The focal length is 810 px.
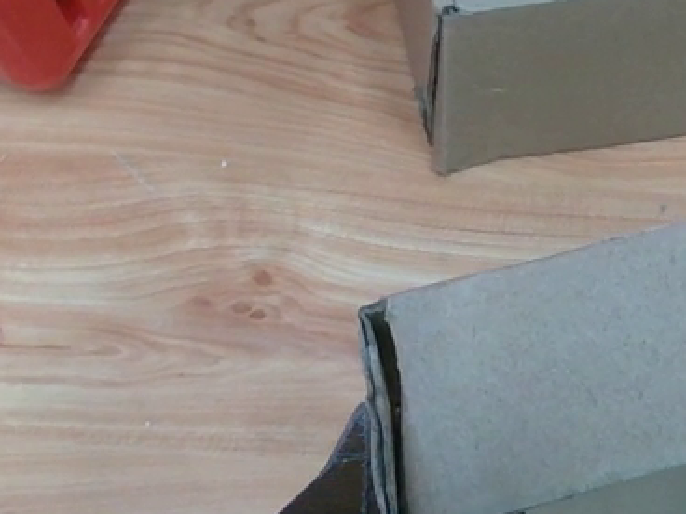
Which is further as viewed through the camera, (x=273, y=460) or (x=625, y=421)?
(x=273, y=460)

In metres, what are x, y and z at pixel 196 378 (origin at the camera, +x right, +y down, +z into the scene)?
(-0.041, 0.035, 0.228)

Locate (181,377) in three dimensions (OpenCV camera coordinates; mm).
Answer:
(-45, 34, 228)

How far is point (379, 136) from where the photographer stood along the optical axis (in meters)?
0.257

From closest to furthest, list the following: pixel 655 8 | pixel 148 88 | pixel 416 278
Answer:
pixel 655 8
pixel 416 278
pixel 148 88

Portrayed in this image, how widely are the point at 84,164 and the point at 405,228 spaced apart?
0.101 metres

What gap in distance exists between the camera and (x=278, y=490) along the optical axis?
214 mm

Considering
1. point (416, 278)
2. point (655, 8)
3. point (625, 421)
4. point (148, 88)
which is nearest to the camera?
point (625, 421)

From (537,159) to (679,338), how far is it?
0.555 feet

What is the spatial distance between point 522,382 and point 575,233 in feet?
0.522

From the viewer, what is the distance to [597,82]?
0.737ft

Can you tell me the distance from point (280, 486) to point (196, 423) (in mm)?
29

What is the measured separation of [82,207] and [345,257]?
0.081 meters

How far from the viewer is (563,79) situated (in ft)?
0.728

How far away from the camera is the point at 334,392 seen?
0.734 ft

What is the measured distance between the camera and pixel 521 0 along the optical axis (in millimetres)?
199

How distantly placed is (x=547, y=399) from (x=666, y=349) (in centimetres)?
1.5

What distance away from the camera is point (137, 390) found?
0.747ft

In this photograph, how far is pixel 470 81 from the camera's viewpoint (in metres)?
0.218

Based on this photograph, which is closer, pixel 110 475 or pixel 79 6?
pixel 110 475

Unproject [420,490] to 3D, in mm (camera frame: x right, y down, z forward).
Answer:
(9, 26, 88)

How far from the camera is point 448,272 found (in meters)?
0.236
